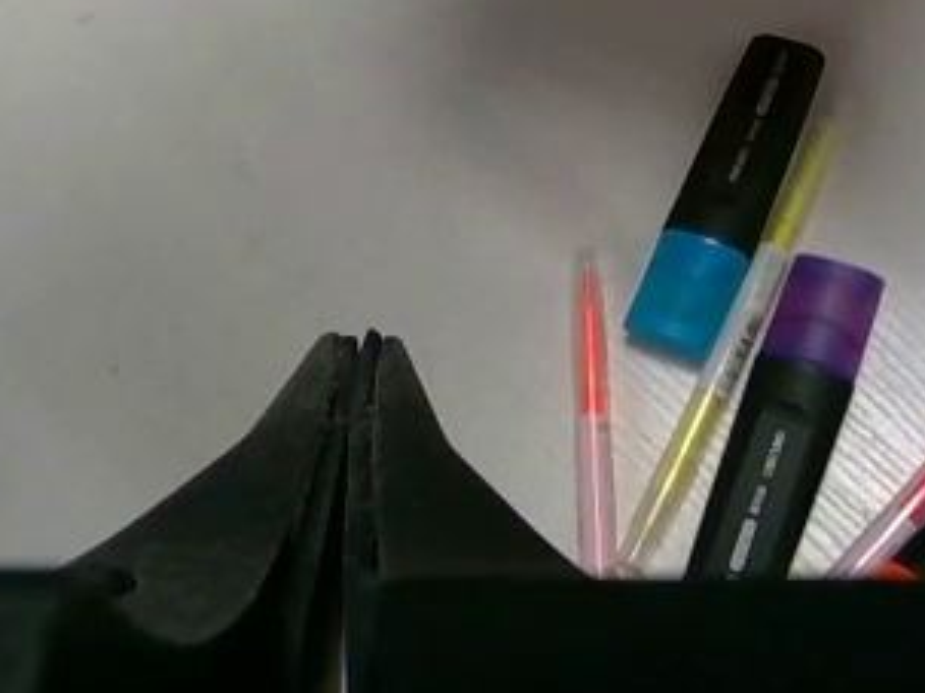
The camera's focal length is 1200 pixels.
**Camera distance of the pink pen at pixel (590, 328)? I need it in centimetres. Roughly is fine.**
About 36 centimetres.

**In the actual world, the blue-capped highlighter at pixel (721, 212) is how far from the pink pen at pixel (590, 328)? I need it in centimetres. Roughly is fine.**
About 5 centimetres.

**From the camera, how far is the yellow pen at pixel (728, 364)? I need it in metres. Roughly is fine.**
About 0.34 metres.

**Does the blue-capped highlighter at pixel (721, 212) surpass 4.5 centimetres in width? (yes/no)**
No.

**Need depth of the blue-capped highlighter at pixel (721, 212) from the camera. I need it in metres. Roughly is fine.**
About 0.35 metres.

